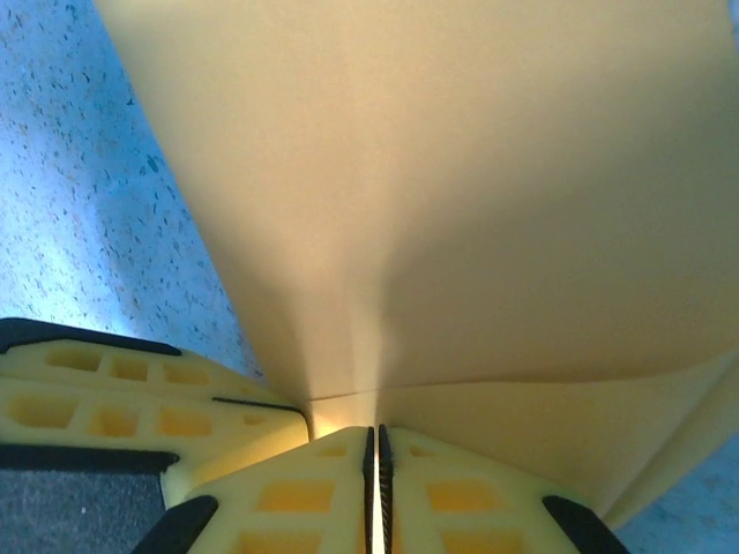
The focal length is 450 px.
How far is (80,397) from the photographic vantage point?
0.273ft

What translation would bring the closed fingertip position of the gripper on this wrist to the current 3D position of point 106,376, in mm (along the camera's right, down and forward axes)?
(-56, -15, 0)

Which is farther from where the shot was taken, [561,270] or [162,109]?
[162,109]

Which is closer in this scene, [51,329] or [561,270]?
[561,270]

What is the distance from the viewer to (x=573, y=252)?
61 mm

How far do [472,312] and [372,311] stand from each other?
2.0cm

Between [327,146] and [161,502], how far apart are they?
0.215ft

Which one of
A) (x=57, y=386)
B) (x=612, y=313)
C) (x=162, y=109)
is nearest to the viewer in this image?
(x=612, y=313)

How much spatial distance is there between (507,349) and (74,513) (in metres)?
0.071

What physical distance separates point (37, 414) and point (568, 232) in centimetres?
9.3

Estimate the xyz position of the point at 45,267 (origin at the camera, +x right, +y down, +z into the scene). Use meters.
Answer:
(-0.137, -0.006, 0.188)

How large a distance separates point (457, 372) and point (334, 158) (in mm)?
43

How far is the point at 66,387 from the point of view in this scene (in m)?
0.085

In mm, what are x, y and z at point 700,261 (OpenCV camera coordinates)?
(39, -2, 53)

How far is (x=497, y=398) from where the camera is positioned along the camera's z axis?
76 mm

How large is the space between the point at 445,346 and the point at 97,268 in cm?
13.4

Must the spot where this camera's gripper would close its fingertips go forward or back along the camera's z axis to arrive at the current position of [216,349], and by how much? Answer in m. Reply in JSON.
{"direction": "forward", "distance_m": 0.031}

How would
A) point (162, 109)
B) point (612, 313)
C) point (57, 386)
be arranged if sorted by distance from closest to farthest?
1. point (612, 313)
2. point (57, 386)
3. point (162, 109)

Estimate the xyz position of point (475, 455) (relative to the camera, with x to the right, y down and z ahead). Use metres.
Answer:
(0.017, 0.029, 0.075)

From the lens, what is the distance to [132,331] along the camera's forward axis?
0.507 feet

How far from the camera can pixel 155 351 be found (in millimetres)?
110

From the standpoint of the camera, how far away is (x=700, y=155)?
50 millimetres

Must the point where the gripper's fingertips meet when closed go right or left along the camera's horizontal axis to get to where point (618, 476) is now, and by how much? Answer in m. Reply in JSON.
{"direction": "right", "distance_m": 0.035}

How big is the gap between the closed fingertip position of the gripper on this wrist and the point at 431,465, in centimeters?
2.3

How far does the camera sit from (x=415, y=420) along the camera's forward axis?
0.290 feet

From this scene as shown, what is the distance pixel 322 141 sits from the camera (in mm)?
80

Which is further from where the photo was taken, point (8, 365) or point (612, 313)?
point (8, 365)
